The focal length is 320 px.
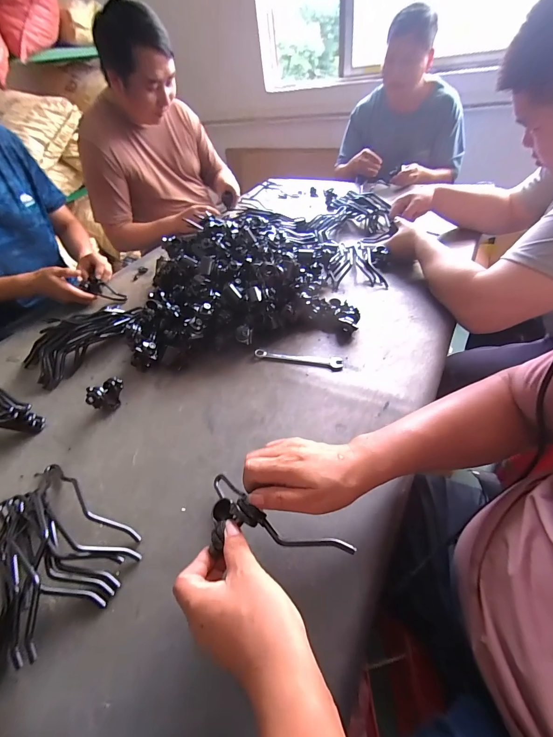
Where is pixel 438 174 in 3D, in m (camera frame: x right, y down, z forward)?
(0.674, -0.808, 1.349)

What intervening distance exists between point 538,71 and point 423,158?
0.965 metres

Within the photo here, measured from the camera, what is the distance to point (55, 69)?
163.5cm

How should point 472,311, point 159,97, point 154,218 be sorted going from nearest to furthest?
point 472,311 → point 159,97 → point 154,218

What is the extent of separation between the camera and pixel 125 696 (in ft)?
0.972

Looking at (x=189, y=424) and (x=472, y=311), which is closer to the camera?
(x=189, y=424)

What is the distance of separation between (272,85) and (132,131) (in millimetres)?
1576

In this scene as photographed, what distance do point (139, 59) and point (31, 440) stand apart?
3.400ft

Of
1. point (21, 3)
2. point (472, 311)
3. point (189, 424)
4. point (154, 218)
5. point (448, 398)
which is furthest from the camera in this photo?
point (21, 3)

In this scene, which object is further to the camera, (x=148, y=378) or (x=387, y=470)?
(x=148, y=378)

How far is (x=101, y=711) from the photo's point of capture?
0.291m

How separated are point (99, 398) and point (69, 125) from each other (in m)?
1.676

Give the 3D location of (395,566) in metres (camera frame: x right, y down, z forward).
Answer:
(0.146, 0.243, 0.399)

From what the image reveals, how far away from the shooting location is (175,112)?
112.1 cm

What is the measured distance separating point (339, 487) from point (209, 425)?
0.861 ft

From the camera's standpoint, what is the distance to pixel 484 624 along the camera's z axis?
30.2cm

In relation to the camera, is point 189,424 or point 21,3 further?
point 21,3

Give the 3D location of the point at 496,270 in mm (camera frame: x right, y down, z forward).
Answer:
(392, -174, 578)

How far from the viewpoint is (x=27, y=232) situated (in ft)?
2.853

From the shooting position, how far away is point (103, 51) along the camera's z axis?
0.917 m

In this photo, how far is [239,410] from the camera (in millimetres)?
539

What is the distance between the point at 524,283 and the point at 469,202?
456mm

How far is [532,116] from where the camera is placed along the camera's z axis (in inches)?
22.39
